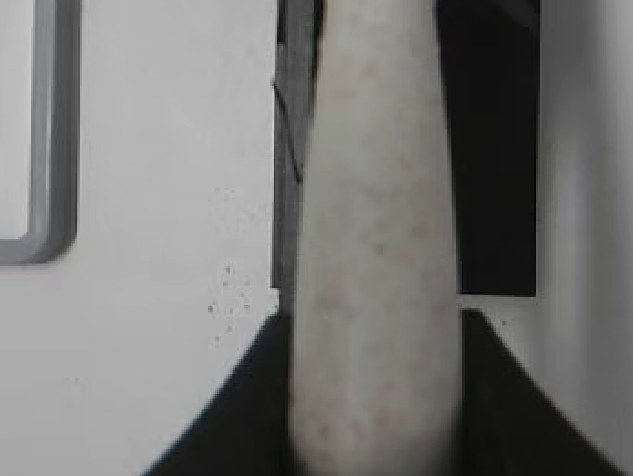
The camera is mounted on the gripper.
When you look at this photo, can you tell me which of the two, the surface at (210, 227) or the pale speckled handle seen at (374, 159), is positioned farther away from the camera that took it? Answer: surface at (210, 227)
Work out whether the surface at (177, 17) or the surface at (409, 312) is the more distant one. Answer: surface at (177, 17)
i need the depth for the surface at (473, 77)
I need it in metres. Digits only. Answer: 0.26
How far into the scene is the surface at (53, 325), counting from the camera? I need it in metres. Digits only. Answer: 0.29
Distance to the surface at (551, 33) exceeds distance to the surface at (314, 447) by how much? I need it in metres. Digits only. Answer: 0.17
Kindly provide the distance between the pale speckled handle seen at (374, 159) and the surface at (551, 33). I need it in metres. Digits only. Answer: 0.17
